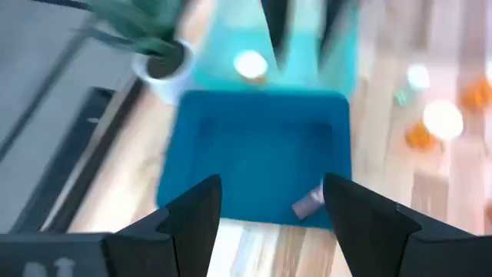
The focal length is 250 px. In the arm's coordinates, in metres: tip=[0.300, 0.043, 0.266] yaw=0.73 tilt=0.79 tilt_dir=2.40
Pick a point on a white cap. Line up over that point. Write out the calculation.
White cap: at (250, 65)
Going straight down, the gripper lands at: (275, 234)
Offset right in the picture ~ -0.027 m
Offset up in the picture ~ 0.248 m
Picture right, in the arm's axes = (cos(yaw), sin(yaw)) = (cos(0.73), sin(0.73)) = (0.745, 0.667)
Picture up, in the arm's axes = (-sin(yaw), cos(yaw)) = (-0.667, 0.745)
Move = offset right * picture right + offset up * picture up = -0.027 * (0.745, 0.667) + 0.248 * (-0.667, 0.745) = (-0.186, 0.167) m
Goal = tip + move = (0.300, 0.043) + (-0.186, 0.167) = (0.114, 0.210) m
Distance to move = sqrt((-0.186)**2 + 0.167**2) = 0.250 m
Lined up to begin with (within 0.02 m)? 0.250 >= 0.02, so no
